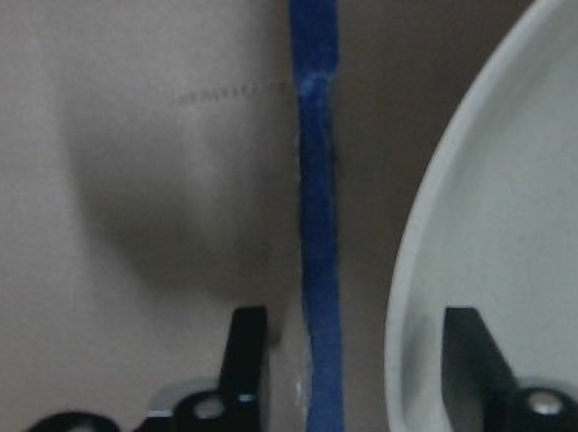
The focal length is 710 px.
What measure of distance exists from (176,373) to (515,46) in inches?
4.35

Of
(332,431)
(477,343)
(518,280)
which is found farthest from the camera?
(332,431)

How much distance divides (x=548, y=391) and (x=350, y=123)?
0.073 metres

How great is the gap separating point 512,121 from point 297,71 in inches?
1.86

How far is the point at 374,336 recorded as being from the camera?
177 millimetres

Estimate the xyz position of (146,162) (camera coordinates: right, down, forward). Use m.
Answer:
(-0.032, -0.012, 0.160)

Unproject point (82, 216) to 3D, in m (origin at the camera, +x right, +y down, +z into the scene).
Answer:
(-0.047, 0.000, 0.164)

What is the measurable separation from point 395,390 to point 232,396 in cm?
4.2

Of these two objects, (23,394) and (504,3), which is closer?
(504,3)

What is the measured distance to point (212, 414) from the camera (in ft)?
0.364

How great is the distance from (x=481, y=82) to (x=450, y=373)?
0.194ft

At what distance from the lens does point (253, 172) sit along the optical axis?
16.2cm

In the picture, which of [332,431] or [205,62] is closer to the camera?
[205,62]

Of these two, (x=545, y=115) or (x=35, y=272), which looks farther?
(x=35, y=272)

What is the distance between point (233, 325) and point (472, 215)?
57 millimetres

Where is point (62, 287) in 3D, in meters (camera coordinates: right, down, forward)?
(-0.053, 0.017, 0.169)

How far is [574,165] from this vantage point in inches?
5.97

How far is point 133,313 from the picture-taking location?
0.565 ft

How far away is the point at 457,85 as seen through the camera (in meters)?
0.158

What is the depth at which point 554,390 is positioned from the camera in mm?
115

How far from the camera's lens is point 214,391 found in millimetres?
118

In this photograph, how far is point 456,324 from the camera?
0.144 meters

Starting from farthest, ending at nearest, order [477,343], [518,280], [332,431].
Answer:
[332,431] > [518,280] > [477,343]
